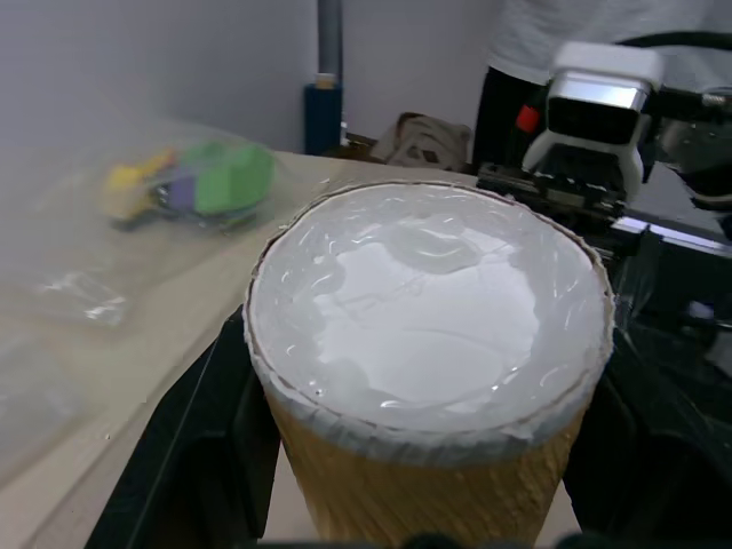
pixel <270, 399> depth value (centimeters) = 6
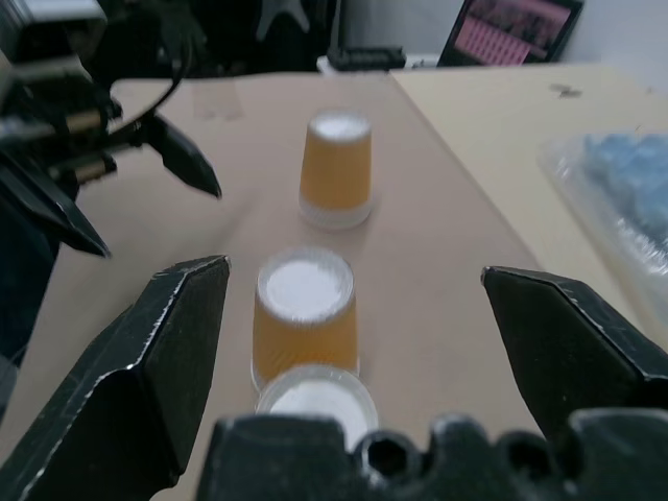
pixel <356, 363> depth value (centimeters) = 25
